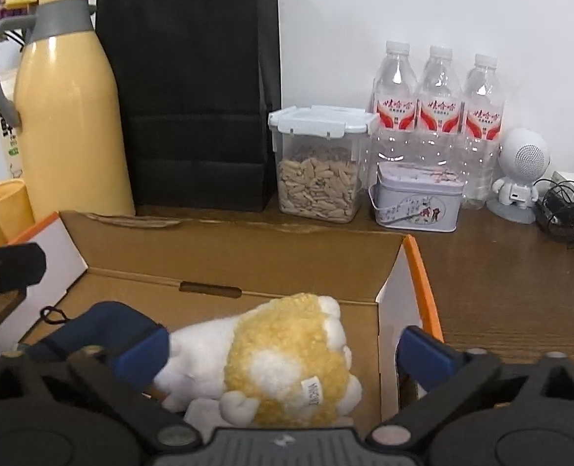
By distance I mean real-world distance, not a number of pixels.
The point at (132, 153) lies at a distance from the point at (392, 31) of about 40.5cm.
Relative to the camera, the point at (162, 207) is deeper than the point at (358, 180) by 7.6cm.
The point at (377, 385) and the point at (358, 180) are 25.7cm apart.
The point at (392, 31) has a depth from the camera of 44.0cm.
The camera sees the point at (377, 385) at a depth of 22.6cm.
